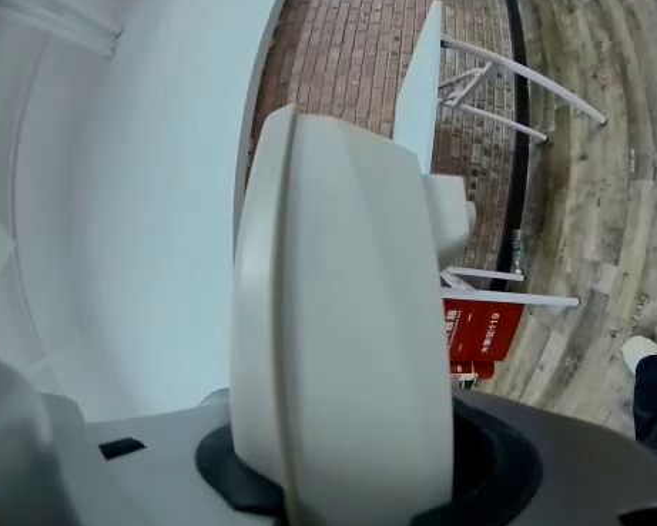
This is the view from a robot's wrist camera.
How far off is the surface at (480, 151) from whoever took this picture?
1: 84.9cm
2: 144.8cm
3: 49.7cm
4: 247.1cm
1

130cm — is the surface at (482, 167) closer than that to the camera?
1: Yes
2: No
1

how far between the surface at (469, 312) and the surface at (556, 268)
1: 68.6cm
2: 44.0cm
2

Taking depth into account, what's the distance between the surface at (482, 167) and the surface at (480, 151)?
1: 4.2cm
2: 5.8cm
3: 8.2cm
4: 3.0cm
3

